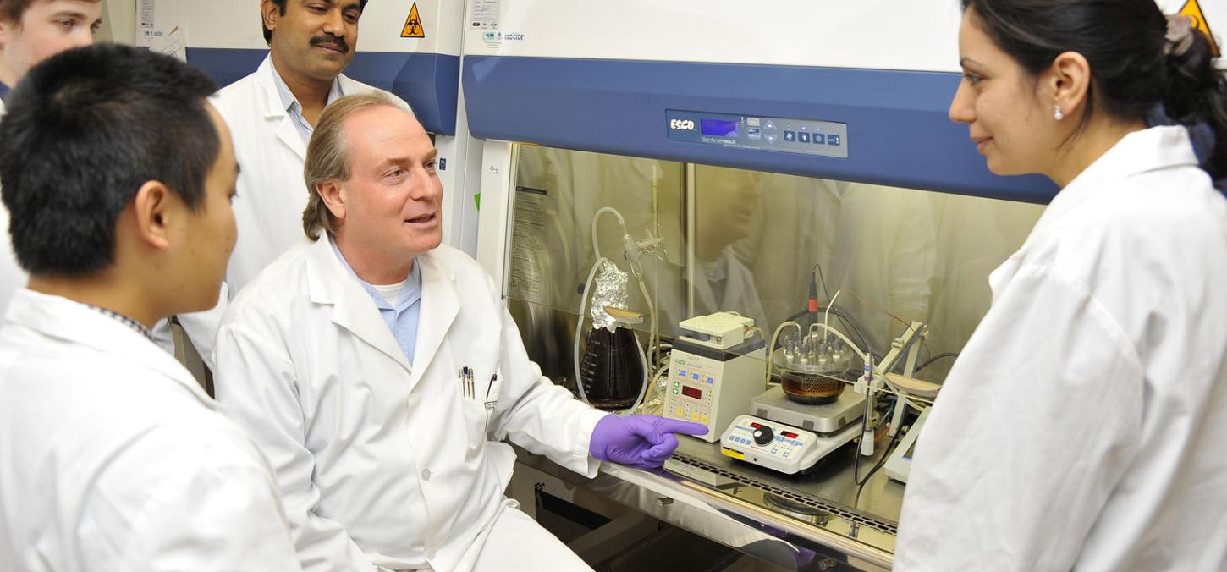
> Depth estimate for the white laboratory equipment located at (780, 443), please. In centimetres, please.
About 220.9 centimetres from the camera.
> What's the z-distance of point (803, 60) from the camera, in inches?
Close to 80.1 inches.
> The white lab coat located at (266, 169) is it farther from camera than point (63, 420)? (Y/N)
Y
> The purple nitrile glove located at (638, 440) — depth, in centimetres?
I'd estimate 224.2 centimetres.
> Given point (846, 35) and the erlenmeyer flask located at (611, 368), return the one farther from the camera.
That would be the erlenmeyer flask located at (611, 368).
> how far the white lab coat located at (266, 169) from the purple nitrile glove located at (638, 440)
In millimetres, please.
Straight line: 891 millimetres.
